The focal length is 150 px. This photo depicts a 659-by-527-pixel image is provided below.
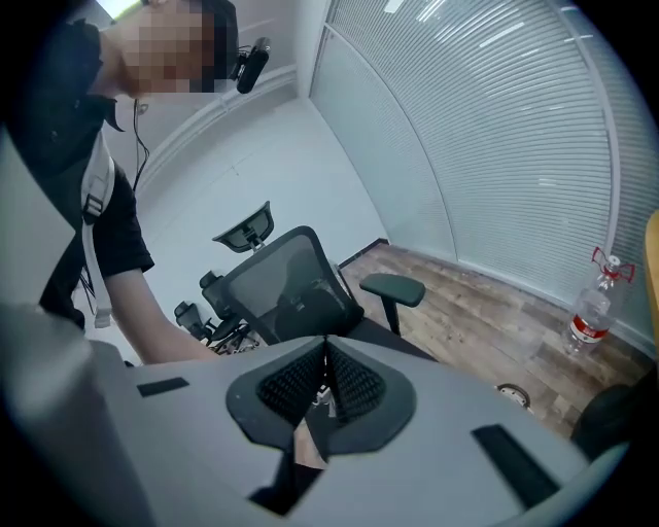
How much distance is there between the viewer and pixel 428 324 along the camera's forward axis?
0.95 m

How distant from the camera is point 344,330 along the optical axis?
75.2 cm

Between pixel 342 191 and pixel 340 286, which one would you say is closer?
pixel 340 286

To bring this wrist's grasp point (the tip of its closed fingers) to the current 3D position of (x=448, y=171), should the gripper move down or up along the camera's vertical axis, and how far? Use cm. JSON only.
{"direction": "up", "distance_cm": 68.3}

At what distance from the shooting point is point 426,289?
3.987 ft

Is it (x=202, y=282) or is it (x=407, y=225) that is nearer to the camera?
(x=407, y=225)

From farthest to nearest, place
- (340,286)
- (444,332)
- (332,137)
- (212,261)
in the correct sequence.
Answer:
(212,261)
(332,137)
(444,332)
(340,286)

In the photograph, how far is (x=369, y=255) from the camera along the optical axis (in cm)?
233.6

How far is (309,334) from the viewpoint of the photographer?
703mm

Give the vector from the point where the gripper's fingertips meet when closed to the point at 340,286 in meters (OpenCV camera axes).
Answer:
(0.066, 0.059, 0.631)

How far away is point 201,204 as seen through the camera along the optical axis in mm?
1837

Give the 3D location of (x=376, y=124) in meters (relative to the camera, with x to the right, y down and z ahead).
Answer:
(0.429, -1.237, 1.072)

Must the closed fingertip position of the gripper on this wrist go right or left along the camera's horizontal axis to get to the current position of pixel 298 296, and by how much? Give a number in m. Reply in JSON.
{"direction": "left", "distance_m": 0.131}

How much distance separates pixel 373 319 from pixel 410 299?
3.411 feet

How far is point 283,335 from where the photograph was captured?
2.219 ft

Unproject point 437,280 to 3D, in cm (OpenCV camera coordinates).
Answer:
(97.8, 15.3, 122.3)

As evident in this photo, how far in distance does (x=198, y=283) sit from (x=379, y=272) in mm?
2776

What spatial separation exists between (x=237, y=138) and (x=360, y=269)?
2600mm

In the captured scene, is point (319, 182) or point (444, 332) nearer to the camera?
point (444, 332)

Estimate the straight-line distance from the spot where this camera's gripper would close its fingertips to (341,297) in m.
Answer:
0.64

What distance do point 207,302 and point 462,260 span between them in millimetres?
3475

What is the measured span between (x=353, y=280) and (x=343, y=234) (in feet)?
2.34

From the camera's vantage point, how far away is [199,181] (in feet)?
5.71

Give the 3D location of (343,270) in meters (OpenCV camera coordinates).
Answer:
(0.242, 0.106, 2.406)

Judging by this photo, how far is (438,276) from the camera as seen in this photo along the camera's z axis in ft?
4.11

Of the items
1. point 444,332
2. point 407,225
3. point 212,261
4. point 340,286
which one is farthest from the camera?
point 212,261

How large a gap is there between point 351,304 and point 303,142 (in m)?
2.21
